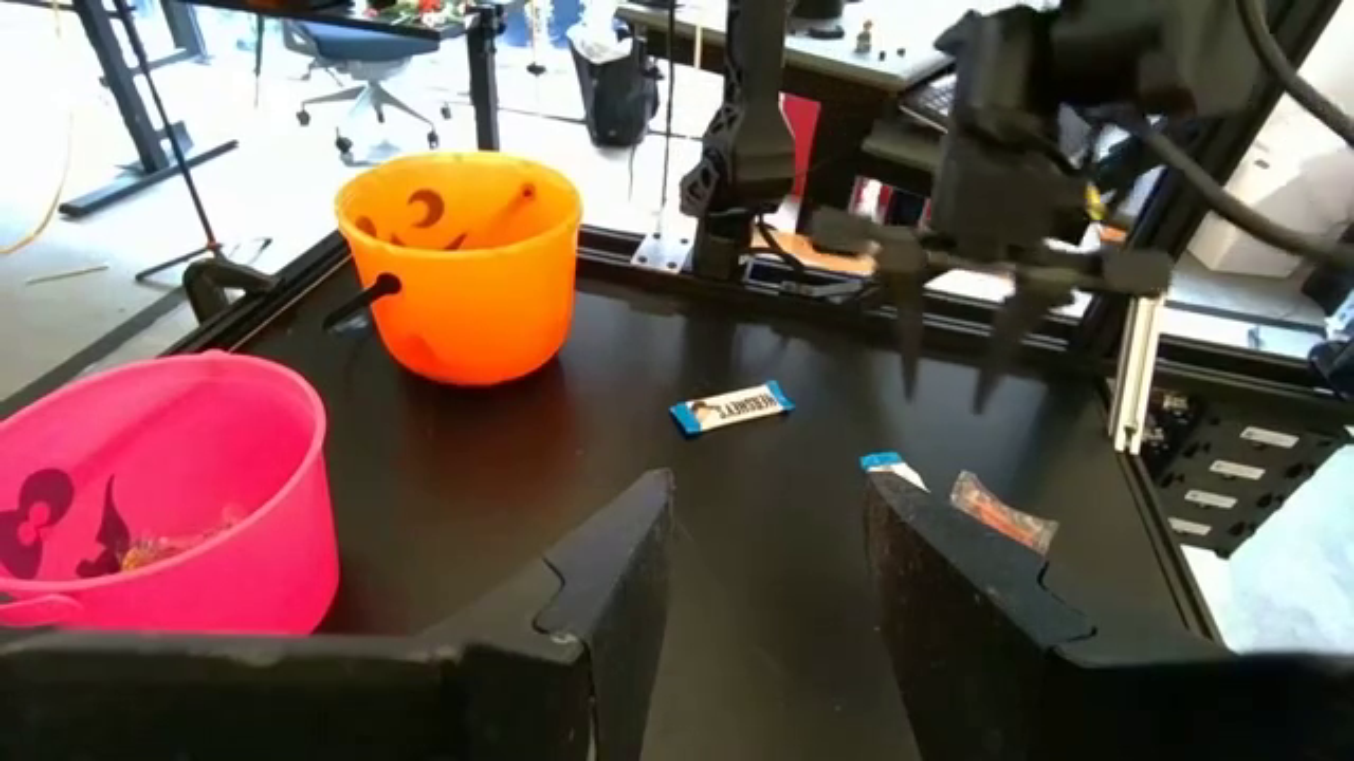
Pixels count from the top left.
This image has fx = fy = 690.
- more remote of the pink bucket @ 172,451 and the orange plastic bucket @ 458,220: The orange plastic bucket
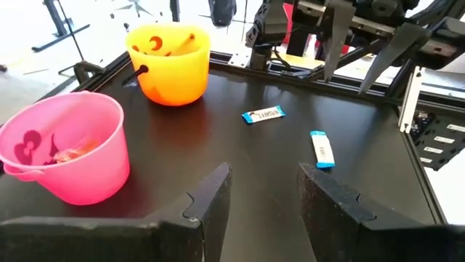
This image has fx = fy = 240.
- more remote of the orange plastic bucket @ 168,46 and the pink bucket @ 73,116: The orange plastic bucket
